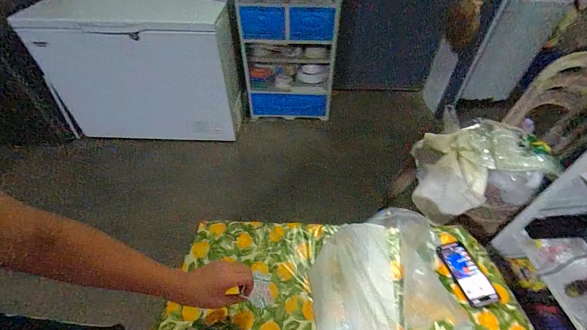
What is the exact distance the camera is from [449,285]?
717 millimetres

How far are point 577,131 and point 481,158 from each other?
304mm

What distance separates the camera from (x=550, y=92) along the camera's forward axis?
1057mm

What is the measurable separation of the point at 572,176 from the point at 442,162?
356mm

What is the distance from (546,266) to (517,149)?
1.194 feet

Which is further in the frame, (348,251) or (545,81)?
(545,81)

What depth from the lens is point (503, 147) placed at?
95.9 cm

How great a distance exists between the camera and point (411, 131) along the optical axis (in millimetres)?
1859

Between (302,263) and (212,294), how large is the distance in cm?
27.3

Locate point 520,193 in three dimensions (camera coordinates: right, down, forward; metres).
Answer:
(0.752, 0.093, 0.955)

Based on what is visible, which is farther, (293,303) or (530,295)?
(530,295)

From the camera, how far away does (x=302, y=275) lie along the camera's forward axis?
2.411 feet

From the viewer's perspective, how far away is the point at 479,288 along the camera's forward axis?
698 millimetres

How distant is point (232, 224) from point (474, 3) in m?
1.936

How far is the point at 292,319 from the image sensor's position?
667 millimetres

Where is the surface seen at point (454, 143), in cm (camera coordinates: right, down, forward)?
(59.7, -7.9, 106.7)

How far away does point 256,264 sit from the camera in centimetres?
75.2

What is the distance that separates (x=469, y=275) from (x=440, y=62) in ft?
6.012

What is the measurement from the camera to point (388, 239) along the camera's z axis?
2.603 feet

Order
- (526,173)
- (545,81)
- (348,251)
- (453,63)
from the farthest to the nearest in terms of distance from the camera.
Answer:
(453,63)
(545,81)
(526,173)
(348,251)

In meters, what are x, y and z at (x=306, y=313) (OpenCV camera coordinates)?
(0.032, 0.350, 0.677)

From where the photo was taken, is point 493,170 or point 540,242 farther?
point 493,170

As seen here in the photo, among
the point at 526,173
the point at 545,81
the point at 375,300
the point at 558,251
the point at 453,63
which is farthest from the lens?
the point at 453,63
